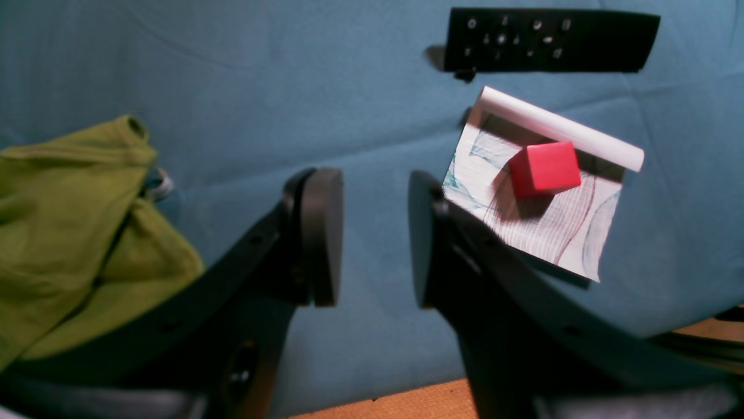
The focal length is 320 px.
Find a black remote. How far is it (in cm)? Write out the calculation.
Position in the image: (502, 39)
Edges: (448, 41), (652, 44)
Apparent size = √((652 - 448)² + (44 - 41)²) = 204 px
Real size ≈ 15.2 cm
Depth = focal length × real size / apparent size = 320 × 15.2 / 204 = 23.8 cm
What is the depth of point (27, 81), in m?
0.243
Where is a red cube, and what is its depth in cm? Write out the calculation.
Position in the image: (543, 166)
Edges: (540, 144), (548, 194)
Apparent size = √((548 - 540)² + (194 - 144)²) = 51 px
Real size ≈ 3.3 cm
Depth = focal length × real size / apparent size = 320 × 3.3 / 51 = 20.7 cm
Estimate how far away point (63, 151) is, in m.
0.200
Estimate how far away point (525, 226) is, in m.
0.227
